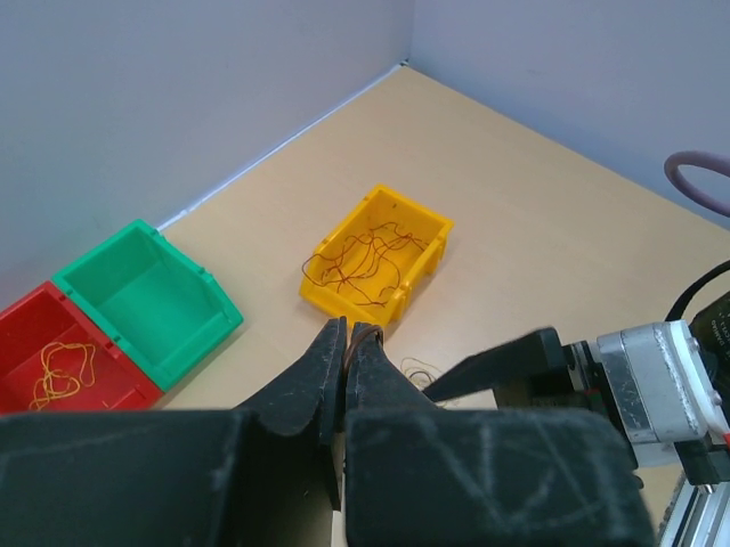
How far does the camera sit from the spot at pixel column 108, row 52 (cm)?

Close to 45.6 centimetres.

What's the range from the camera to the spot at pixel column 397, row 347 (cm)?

55.9 centimetres.

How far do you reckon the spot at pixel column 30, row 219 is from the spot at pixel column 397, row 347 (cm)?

About 44.6 centimetres, straight-line.

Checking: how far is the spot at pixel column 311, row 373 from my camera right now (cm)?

It's about 9.6 centimetres away.

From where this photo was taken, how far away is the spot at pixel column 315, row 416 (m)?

0.071 metres or so.

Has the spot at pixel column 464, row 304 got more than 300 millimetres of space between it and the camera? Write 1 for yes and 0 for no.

1

